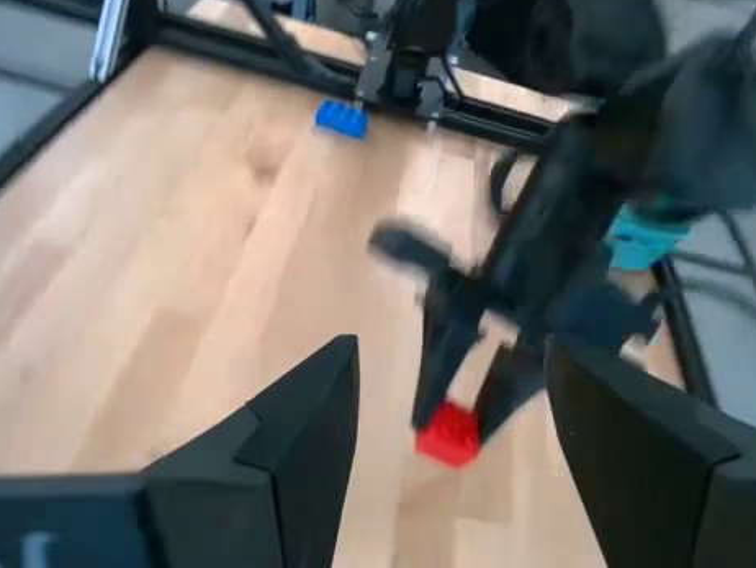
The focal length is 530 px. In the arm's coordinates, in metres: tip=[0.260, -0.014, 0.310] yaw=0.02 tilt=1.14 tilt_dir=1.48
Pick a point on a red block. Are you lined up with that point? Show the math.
Red block: pixel (449, 434)
Where the gripper would land if lowered straight down: below the picture
Offset right in the picture ~ 0.053 m
Offset up in the picture ~ 0.081 m
Picture right, in the arm's axes = (cos(yaw), sin(yaw)) = (cos(0.02), sin(0.02)) = (1.000, 0.020)
Picture up, in the arm's axes = (-sin(yaw), cos(yaw)) = (-0.020, 1.000)
Move = offset right * picture right + offset up * picture up = 0.053 * (1.000, 0.020) + 0.081 * (-0.020, 1.000) = (0.051, 0.082) m
Goal = tip + move = (0.260, -0.014) + (0.051, 0.082) = (0.311, 0.068) m
Distance to move = sqrt(0.051**2 + 0.082**2) = 0.097 m
Lined up (within 0.02 m)? 0.097 >= 0.02, so no
